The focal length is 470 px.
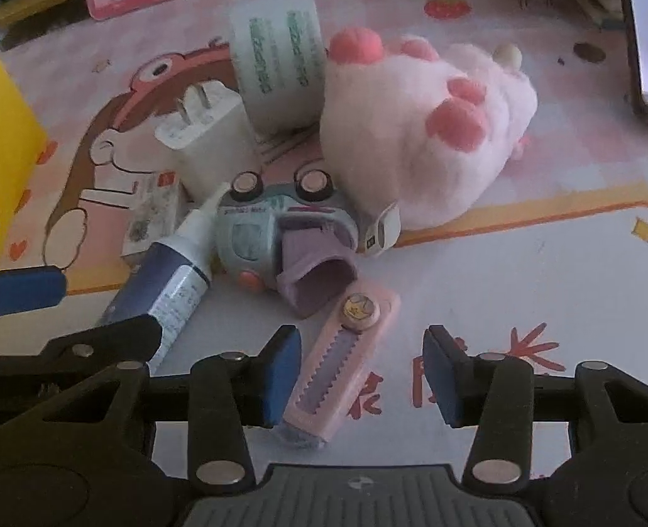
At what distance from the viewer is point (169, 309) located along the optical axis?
18.9 centimetres

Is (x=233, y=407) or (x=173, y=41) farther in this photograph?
(x=173, y=41)

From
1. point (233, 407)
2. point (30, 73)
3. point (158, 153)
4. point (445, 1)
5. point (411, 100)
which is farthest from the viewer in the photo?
point (30, 73)

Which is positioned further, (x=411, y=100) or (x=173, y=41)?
(x=173, y=41)

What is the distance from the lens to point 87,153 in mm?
300

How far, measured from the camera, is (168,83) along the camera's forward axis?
0.33m

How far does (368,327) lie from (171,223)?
11.4cm

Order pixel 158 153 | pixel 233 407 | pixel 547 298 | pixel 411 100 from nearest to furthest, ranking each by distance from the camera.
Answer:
1. pixel 233 407
2. pixel 411 100
3. pixel 547 298
4. pixel 158 153

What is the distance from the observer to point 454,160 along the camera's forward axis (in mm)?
155

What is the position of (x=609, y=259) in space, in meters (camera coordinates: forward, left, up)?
(0.189, -0.132, 0.000)

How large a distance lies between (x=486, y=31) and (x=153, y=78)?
0.842ft

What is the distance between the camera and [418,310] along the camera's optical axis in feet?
0.64

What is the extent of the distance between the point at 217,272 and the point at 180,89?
0.552ft

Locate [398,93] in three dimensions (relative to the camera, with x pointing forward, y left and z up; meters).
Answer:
(0.167, -0.027, 0.064)

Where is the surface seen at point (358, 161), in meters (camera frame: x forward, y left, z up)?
(0.178, -0.013, 0.039)

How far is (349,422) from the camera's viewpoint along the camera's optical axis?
0.18m

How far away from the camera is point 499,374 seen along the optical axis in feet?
0.29

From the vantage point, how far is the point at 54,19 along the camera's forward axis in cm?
48.1

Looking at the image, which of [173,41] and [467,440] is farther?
[173,41]

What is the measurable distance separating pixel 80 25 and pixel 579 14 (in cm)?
51.5

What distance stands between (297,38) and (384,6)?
0.570 ft

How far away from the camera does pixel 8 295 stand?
0.15 meters

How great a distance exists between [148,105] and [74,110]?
0.08 meters
